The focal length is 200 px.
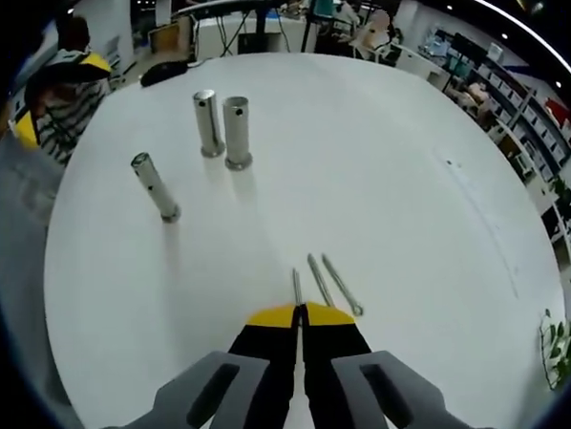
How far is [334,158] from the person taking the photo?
0.201m

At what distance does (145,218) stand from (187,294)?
0.077 metres

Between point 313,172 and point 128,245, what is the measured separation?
17.8cm

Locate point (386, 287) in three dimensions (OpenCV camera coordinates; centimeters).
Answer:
(7.7, 5.6, 13.4)

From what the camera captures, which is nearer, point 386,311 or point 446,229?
point 386,311

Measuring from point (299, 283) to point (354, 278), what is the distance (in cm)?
4.1

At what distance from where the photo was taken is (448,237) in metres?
0.164

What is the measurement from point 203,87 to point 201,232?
270 millimetres

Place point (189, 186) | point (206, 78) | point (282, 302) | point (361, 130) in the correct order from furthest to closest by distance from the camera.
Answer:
point (206, 78) > point (361, 130) > point (189, 186) > point (282, 302)

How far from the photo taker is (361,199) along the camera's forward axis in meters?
0.176

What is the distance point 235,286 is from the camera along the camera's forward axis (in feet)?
0.414

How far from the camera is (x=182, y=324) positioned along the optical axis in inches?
4.22

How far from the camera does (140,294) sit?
0.111 m

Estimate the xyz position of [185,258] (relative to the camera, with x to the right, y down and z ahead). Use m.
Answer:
(-0.072, 0.031, 0.131)

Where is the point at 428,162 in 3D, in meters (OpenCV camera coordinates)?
(0.200, -0.074, 0.227)

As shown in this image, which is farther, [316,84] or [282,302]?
[316,84]

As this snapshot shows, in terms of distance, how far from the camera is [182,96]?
0.252m

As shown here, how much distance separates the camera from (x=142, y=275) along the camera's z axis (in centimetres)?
11.9

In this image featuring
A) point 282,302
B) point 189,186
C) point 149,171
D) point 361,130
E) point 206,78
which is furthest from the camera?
point 206,78

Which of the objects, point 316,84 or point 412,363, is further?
point 316,84

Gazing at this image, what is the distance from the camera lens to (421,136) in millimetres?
266

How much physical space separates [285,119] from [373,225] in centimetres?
16.1

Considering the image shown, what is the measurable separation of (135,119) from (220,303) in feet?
0.956
